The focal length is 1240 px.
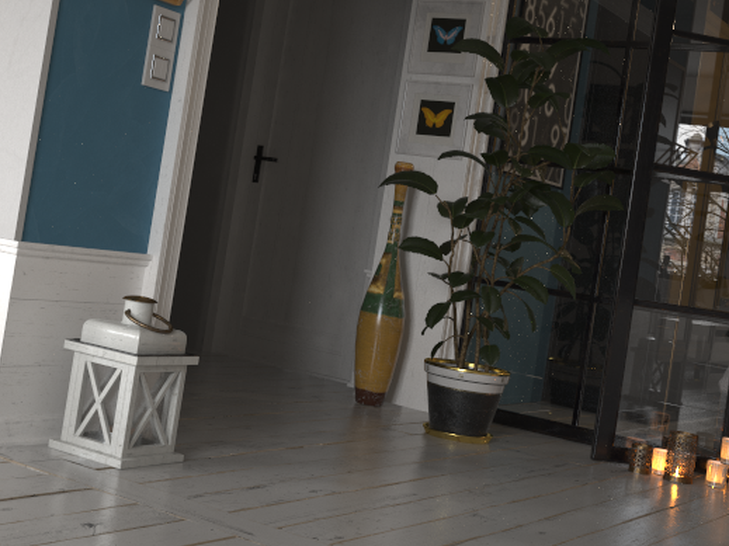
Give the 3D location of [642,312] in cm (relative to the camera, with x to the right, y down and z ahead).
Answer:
(112, 16, 509)

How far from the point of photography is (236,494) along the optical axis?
3460 mm

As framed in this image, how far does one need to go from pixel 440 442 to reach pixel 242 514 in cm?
181

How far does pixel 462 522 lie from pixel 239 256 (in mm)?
3526

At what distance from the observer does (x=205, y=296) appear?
6841 millimetres

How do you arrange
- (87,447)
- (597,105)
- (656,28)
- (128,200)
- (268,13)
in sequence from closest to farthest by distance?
(87,447)
(128,200)
(656,28)
(597,105)
(268,13)

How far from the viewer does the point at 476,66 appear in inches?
227

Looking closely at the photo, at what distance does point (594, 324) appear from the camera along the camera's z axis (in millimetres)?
5575

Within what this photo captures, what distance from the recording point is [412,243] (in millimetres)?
5054

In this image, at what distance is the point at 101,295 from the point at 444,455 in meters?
1.50

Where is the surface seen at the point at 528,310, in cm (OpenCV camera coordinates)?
(69, 16, 526)

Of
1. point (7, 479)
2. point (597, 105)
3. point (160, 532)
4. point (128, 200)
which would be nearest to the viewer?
point (160, 532)

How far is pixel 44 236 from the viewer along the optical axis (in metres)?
3.63

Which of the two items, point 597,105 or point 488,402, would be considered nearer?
point 488,402

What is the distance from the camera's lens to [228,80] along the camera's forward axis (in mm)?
6840

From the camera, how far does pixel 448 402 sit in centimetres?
506

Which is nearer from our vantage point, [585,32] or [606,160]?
[606,160]

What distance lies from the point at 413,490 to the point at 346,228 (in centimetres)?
278

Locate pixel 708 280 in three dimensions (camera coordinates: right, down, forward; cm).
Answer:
(141, 3, 515)

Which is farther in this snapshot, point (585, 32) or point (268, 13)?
point (268, 13)

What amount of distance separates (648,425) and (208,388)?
186cm

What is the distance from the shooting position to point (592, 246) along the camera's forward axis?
560 cm

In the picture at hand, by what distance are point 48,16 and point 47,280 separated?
776mm
